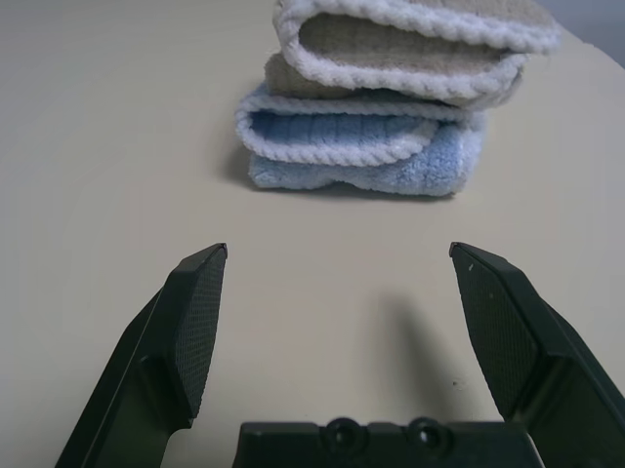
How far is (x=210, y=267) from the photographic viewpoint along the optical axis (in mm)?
113

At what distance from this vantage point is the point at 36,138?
10.45 inches

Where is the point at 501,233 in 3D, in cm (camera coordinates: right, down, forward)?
(9.3, 0.0, 18.2)

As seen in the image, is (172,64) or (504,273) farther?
(172,64)

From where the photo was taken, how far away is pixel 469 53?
0.153m

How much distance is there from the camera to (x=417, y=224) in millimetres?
188

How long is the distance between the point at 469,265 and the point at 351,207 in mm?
92

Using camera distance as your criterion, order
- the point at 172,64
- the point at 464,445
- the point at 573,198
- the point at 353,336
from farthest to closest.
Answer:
the point at 172,64 → the point at 573,198 → the point at 353,336 → the point at 464,445

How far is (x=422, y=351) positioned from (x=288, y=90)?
12.7 cm

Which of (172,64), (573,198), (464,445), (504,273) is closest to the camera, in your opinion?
(464,445)

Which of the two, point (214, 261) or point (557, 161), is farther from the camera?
point (557, 161)

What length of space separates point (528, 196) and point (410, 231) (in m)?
0.073

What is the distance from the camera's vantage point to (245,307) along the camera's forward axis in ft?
0.511

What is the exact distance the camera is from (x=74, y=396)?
0.426ft

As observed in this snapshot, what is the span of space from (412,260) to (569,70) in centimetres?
27.7

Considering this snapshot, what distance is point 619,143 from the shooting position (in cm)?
23.7

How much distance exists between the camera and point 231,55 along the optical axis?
1.240ft

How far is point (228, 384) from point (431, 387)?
69 mm

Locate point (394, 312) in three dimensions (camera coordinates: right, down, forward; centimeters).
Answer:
(3.5, 3.1, 15.2)

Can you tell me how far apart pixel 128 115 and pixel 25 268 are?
156 millimetres

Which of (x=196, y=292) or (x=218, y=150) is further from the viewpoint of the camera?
(x=218, y=150)

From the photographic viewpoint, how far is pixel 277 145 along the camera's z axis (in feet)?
0.621

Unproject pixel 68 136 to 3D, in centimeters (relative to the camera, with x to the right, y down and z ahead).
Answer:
(-16.6, -6.8, 26.8)
